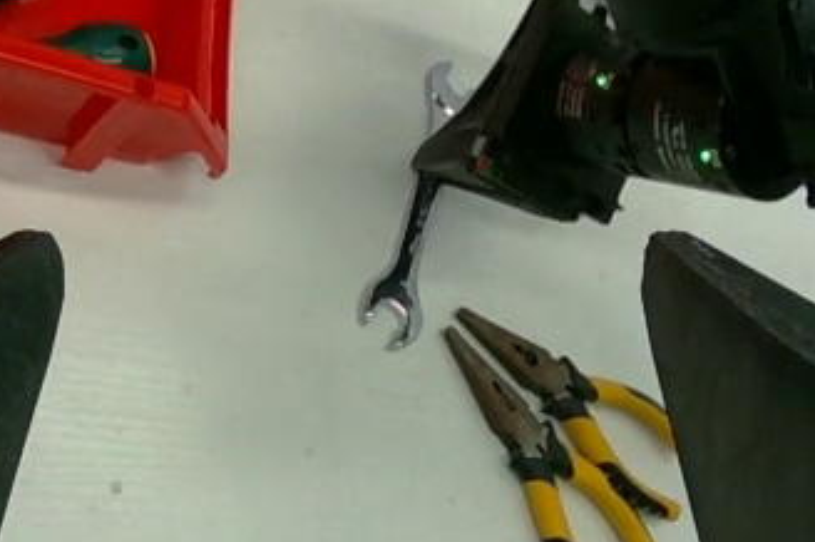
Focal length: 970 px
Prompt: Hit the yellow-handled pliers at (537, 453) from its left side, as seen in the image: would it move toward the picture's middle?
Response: No.

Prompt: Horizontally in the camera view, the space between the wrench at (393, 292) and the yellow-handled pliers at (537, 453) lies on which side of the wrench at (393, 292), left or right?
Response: Right.

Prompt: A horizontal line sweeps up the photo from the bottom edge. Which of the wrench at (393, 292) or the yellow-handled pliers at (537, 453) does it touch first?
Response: The yellow-handled pliers.

